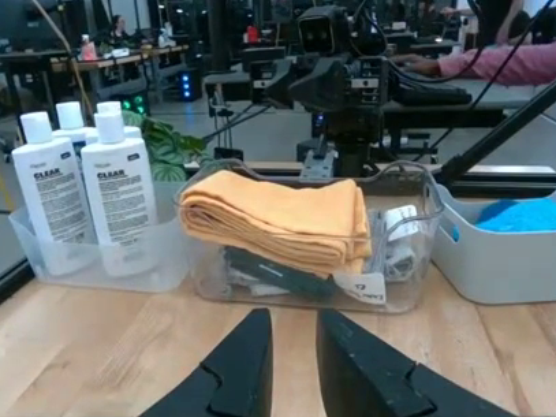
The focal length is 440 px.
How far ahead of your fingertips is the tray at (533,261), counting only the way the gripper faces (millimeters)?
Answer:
279 mm in the pointing direction.
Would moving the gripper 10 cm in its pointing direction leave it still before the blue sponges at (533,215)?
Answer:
Yes.
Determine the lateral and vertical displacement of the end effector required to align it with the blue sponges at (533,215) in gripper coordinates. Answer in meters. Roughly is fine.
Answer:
It's 0.28 m right and 0.07 m down in the gripper's frame.
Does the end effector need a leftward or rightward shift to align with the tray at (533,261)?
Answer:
right
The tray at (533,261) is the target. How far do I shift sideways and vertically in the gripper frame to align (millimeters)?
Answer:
To line the gripper up with the tray at (533,261) in its own frame, it should move 250 mm right and 97 mm down.
